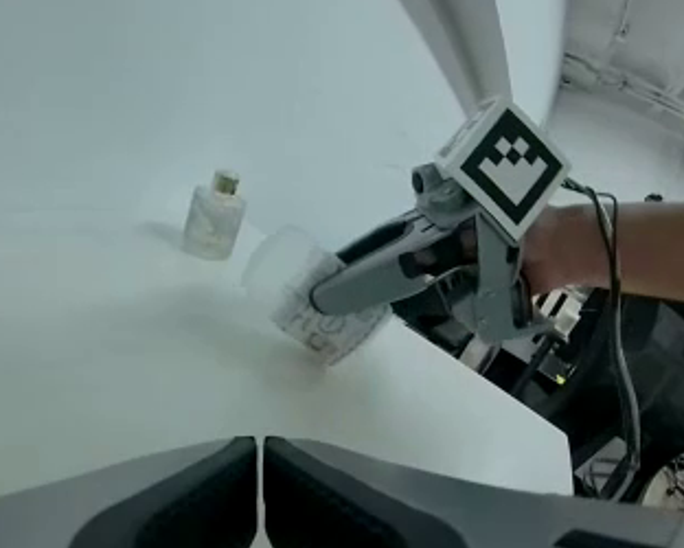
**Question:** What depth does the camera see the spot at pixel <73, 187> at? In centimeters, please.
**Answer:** 31.1 centimeters.

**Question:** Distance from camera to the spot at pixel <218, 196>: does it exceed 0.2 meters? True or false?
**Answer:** True.

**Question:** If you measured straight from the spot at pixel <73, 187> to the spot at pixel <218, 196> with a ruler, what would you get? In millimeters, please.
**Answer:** 189 millimeters.

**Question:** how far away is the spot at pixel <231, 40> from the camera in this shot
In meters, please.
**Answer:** 0.400 meters.

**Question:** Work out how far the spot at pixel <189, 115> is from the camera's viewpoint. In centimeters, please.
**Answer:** 40.7 centimeters.

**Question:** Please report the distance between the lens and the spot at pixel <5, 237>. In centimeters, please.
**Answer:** 21.5 centimeters.

